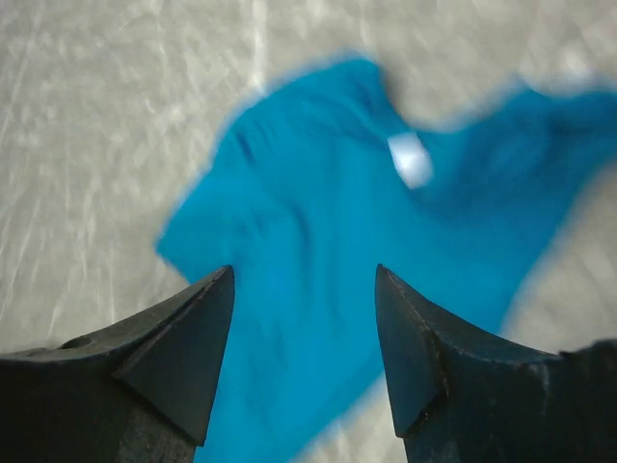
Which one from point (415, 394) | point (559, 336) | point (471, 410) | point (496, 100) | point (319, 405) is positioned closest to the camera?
point (471, 410)

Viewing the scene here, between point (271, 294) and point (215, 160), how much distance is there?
5.82 inches

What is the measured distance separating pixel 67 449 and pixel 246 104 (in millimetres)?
354

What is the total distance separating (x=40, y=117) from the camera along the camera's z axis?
50.3 centimetres

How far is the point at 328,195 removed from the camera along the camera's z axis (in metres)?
0.335

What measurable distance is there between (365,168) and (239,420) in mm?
254

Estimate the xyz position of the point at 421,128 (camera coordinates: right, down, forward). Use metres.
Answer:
(0.085, -0.081, 0.305)

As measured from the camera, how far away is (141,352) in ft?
0.238

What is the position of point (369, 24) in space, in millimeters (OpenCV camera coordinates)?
(46, -177, 325)

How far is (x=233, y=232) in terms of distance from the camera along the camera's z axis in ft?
1.227

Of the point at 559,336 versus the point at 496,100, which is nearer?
the point at 559,336

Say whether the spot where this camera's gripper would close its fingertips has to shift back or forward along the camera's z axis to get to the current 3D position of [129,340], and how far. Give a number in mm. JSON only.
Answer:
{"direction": "back", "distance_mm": 72}

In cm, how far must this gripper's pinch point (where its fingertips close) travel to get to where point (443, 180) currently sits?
18.9

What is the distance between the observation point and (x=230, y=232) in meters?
0.375

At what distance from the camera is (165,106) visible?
1.361ft

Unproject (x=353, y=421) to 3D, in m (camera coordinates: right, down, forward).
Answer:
(0.031, 0.162, 0.320)

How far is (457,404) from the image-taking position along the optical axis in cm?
6.1

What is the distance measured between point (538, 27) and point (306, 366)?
1.061 feet

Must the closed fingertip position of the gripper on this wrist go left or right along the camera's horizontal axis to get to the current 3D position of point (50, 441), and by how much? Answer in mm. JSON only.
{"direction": "left", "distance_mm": 32}

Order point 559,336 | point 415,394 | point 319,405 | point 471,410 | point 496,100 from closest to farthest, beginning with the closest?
point 471,410 < point 415,394 < point 559,336 < point 496,100 < point 319,405

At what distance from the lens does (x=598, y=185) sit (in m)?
0.257

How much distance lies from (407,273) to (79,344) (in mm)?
257

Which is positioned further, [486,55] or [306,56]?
[306,56]

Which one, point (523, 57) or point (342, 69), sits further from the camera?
point (342, 69)

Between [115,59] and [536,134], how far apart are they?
0.458 metres

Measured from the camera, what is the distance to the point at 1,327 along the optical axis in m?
0.524

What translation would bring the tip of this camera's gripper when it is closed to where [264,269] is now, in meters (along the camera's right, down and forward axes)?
(-0.043, 0.019, 0.209)
